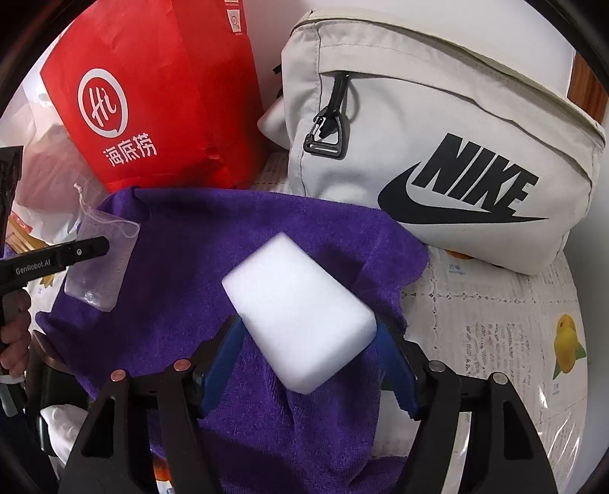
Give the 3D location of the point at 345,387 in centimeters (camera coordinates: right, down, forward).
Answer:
(2.0, 7.2, 11.6)

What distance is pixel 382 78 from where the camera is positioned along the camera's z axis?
11.0 cm

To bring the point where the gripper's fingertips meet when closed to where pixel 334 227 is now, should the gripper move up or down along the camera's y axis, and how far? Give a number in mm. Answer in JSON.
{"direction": "up", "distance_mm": 60}

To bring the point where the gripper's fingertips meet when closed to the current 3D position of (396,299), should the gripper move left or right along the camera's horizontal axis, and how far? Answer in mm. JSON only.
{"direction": "right", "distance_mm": 46}

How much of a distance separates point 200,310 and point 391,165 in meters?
0.17

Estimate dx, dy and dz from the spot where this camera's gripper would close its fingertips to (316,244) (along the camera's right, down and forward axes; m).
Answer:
(0.004, -0.047, 0.050)

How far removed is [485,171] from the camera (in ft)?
0.37

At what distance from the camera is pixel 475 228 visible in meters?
0.14

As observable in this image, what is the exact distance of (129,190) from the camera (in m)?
0.21

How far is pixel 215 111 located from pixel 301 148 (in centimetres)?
8.0

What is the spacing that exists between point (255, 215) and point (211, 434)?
17.6 centimetres

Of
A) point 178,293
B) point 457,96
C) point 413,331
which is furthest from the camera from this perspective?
point 178,293

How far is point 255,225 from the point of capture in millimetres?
197

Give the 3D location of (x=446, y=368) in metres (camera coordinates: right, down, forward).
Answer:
(0.051, 0.041, 0.069)

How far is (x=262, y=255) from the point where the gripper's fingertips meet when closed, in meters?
0.05

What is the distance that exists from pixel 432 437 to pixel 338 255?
13.8 cm

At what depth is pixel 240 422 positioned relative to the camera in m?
0.12

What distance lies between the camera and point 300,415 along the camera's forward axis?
12.0cm

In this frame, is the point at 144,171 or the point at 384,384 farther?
the point at 144,171

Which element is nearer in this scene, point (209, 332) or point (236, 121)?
point (209, 332)

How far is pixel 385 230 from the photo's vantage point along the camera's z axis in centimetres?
15.6

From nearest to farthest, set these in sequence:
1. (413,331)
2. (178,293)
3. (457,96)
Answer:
(457,96) → (413,331) → (178,293)

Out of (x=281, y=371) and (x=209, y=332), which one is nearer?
(x=281, y=371)

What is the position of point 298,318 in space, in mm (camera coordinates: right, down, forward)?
(-5, 28, 108)

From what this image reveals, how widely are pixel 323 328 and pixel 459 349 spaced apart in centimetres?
11.5

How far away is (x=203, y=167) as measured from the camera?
7.26 inches

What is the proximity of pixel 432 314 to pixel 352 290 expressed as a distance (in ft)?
0.22
